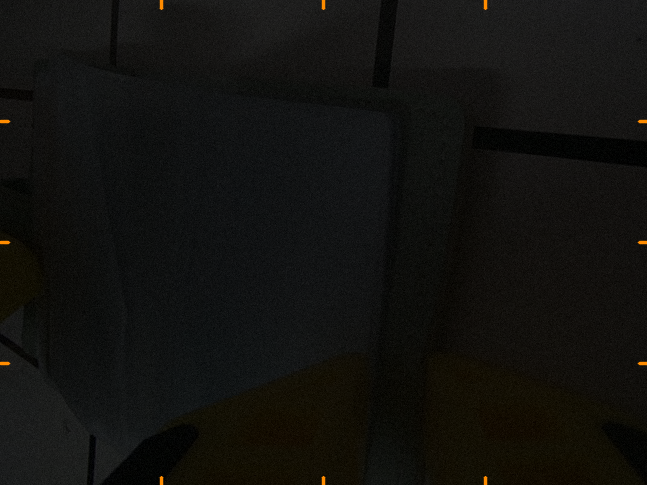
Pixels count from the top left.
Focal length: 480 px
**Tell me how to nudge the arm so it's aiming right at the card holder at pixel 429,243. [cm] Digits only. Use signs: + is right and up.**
[0.6, 2.6]

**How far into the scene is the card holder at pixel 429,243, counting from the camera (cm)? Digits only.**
8.8

